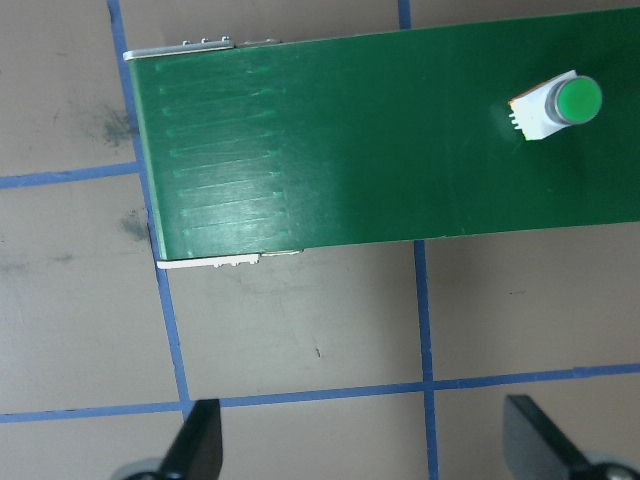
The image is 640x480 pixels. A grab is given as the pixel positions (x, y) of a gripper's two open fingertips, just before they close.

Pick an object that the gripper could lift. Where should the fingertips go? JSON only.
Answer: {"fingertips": [[524, 82], [583, 126]]}

